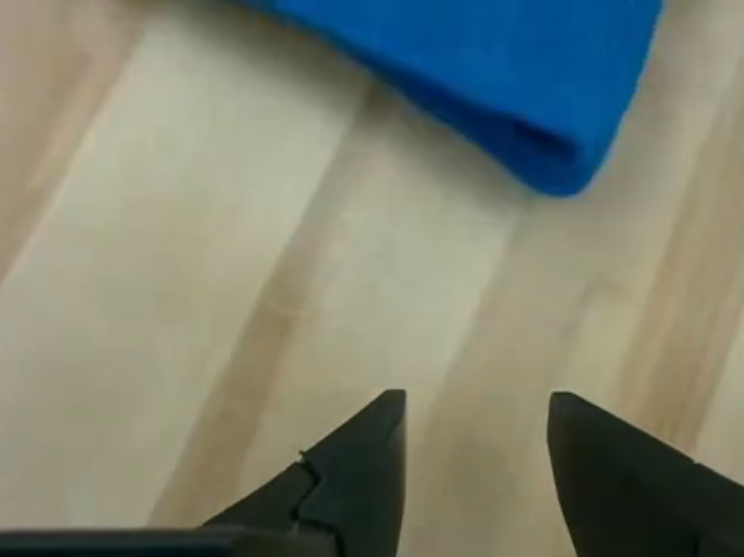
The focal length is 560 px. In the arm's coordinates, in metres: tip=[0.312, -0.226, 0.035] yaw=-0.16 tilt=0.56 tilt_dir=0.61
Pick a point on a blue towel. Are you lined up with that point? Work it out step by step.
Blue towel: at (521, 68)
Where the gripper would land: (428, 400)
Offset right in the picture ~ 0.018 m
Offset up in the picture ~ 0.077 m
Picture right, in the arm's axes = (cos(yaw), sin(yaw)) = (cos(-0.16), sin(-0.16)) = (0.987, -0.159)
Picture up, in the arm's axes = (-sin(yaw), cos(yaw)) = (0.159, 0.987)
Move = offset right * picture right + offset up * picture up = 0.018 * (0.987, -0.159) + 0.077 * (0.159, 0.987) = (0.030, 0.073) m
Target = tip + move = (0.312, -0.226) + (0.030, 0.073) = (0.342, -0.153) m
Distance to move = sqrt(0.030**2 + 0.073**2) = 0.079 m
Lined up (within 0.02 m)? 0.079 >= 0.02, so no
